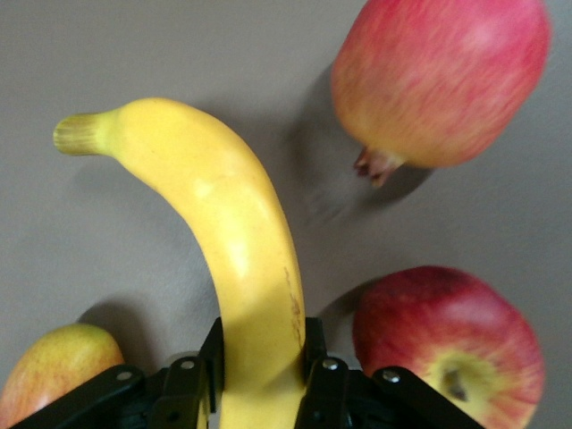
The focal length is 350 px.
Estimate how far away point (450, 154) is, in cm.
12.4
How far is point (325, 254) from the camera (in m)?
0.187
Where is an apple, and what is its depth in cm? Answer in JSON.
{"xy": [432, 321], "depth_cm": 12.3}
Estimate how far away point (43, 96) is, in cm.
19.3
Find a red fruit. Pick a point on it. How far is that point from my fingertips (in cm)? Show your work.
Where the fingertips would meet: at (267, 349), depth ≈ 16.4 cm
Red fruit: at (432, 76), depth ≈ 10.9 cm
Forward = object depth − fingertip depth = 10.9 − 16.4 = -5.5 cm
Right of the fingertips ≈ 5.6 cm
Down from the fingertips ≈ -10.7 cm
Straight-line distance = √(forward² + right² + down²) = √((-5.5)² + 5.6² + (-10.7)²) = 13.3 cm
